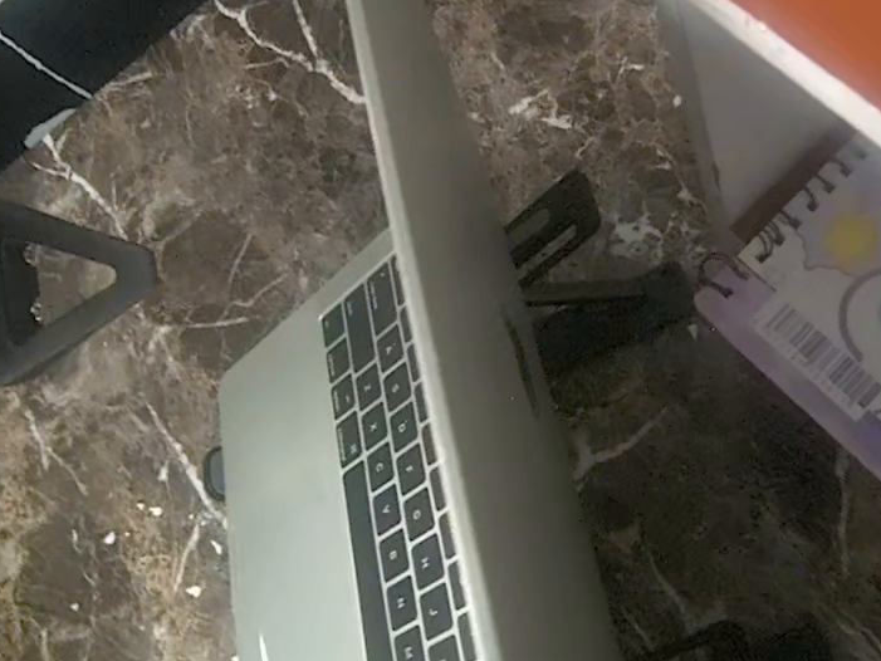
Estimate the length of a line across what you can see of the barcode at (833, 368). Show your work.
Real span ≈ 4.3 cm
Edge pixels: (769, 305), (870, 404)
Span in the image = √((870 − 769)² + (404 − 305)²) = 141 px
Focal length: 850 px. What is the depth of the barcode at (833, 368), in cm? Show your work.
Depth = focal length × real span ÷ span in the image = 850 × 4.3 ÷ 141 = 25.9 cm
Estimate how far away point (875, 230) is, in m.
0.287
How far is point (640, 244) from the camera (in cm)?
46.1
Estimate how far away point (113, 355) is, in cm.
53.7
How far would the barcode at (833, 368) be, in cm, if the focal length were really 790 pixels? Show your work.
Depth = focal length × real span ÷ span in the image = 790 × 4.3 ÷ 141 = 24.1 cm
